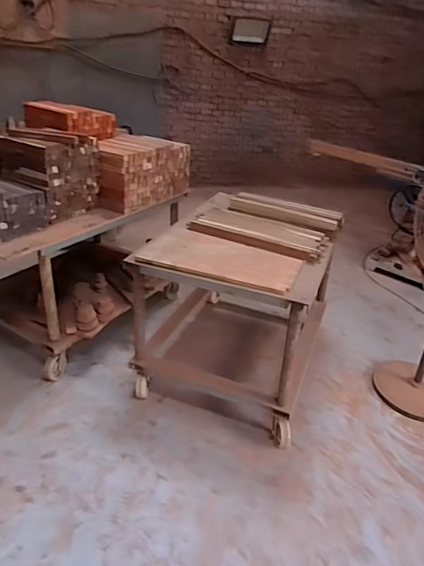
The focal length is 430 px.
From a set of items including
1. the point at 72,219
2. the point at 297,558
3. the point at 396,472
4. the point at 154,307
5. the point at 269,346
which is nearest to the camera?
the point at 297,558

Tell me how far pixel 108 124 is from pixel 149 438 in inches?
60.74

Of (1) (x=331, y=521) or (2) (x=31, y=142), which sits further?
(2) (x=31, y=142)

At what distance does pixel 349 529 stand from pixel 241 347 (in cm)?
97.3

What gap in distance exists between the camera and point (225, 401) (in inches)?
76.45

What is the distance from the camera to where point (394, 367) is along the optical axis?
2.145 metres

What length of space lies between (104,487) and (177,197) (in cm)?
145.8

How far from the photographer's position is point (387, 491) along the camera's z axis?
1618 millimetres

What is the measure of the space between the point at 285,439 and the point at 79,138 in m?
1.537

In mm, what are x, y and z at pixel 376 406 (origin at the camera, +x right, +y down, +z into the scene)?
(749, 557, 1956)

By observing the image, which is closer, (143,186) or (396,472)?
(396,472)

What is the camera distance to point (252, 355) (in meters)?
2.228

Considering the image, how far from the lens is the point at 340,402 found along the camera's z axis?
1974 mm

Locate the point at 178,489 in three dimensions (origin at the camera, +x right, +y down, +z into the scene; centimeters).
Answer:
(-12.2, 75.8, 162.3)

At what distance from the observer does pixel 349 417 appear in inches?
74.24

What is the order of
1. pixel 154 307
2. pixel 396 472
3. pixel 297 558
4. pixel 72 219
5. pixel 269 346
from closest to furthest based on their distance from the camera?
pixel 297 558, pixel 396 472, pixel 72 219, pixel 269 346, pixel 154 307

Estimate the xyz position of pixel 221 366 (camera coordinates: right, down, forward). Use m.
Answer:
(0.051, 0.430, 2.249)

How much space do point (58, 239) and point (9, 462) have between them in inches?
34.75

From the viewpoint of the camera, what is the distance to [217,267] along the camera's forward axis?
5.340 ft

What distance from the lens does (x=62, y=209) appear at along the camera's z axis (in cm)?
192.6

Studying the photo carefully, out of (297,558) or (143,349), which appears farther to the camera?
(143,349)

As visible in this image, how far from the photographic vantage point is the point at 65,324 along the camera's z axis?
2054mm

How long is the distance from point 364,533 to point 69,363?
151.3cm
